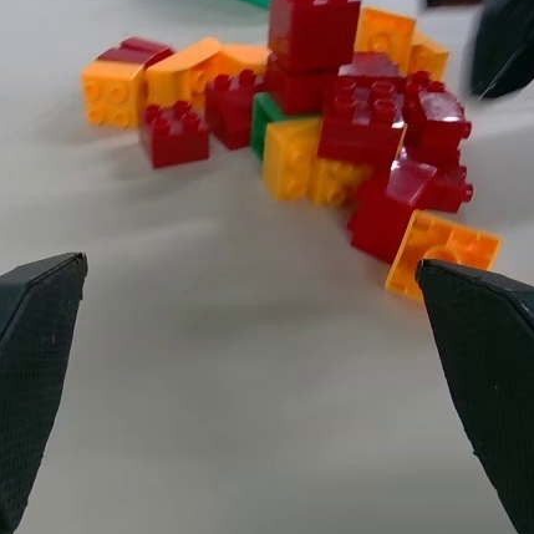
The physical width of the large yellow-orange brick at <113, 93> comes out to 3.6 cm.
